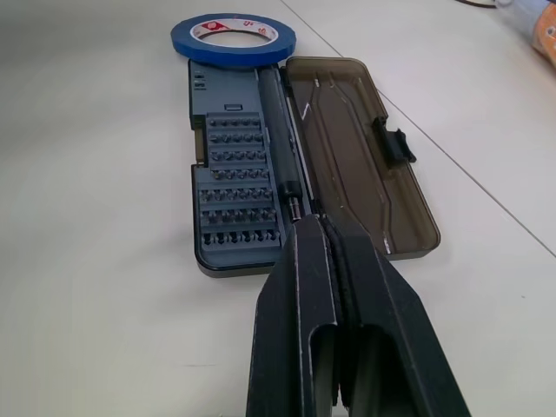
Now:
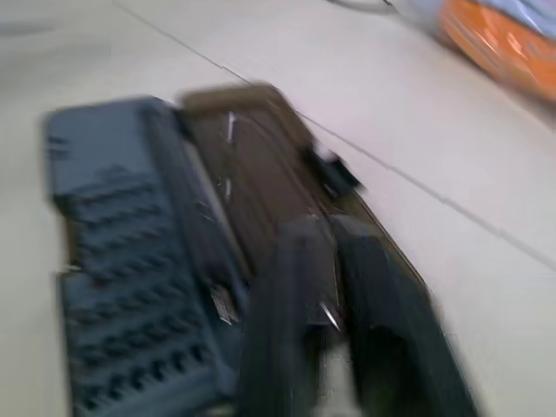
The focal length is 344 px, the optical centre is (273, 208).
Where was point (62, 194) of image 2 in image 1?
[199, 114]
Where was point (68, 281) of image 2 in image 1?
[198, 171]
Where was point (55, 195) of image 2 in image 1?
[195, 115]
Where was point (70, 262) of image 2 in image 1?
[200, 160]
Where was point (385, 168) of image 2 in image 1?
[440, 151]
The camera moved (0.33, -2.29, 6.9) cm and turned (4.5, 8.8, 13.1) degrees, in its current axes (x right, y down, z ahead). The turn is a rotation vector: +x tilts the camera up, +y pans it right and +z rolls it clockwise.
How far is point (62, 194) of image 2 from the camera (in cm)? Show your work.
Same point in image 1: (199, 114)
Lens distortion: small
Without the rotation = (199, 114) rotated by (-4.5, -8.8, -13.1) degrees = (126, 164)
Disparity in x = 126 - 62 = 64 px
Pixels from centre = 126 - 273 = -147 px
Depth = (focal length * move right - pixels from centre * move ahead) / disparity = (344 * 0.33 - (-147) * 6.9) / 64 = (113.52 - (-1014.3)) / 64 = 1127.82 / 64 = 17.6 cm
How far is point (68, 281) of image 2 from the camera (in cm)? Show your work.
Same point in image 1: (198, 171)
Lens distortion: small
Without the rotation = (198, 171) rotated by (-4.5, -8.8, -13.1) degrees = (137, 222)
Disparity in x = 137 - 68 = 69 px
Pixels from centre = 137 - 273 = -136 px
Depth = (focal length * move right - pixels from centre * move ahead) / disparity = (344 * 0.33 - (-136) * 6.9) / 69 = (113.52 - (-938.4)) / 69 = 1051.92 / 69 = 15.2 cm
